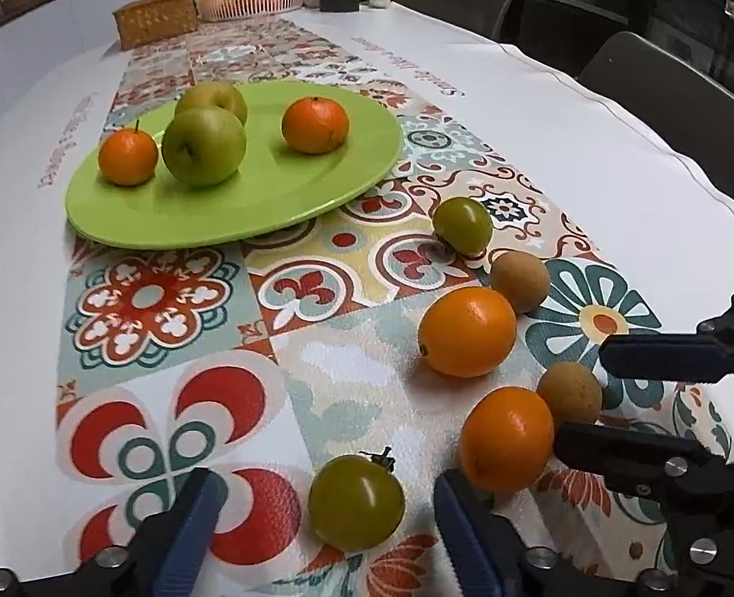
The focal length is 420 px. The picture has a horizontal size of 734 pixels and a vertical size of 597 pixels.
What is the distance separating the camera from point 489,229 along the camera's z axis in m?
0.19

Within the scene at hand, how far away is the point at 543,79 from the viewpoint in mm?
471

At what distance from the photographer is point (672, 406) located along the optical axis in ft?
0.50

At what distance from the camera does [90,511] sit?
112mm

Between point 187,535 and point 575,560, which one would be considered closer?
point 187,535

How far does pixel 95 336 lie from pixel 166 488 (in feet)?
0.28

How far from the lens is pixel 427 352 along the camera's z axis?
0.481ft

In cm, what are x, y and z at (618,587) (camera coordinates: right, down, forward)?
(5.4, 5.5, 6.0)

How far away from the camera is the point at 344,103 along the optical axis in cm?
29.3

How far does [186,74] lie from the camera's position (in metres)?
0.44

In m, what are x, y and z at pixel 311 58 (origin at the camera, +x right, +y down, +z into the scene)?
(-0.058, -0.295, 0.449)

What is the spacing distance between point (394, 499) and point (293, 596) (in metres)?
0.04

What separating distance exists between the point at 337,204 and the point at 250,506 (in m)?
0.14

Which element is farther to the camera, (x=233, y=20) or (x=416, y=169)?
(x=233, y=20)

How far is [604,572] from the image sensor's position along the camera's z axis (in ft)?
0.35

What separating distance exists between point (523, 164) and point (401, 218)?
0.12m

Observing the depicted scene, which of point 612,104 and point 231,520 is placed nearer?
point 231,520
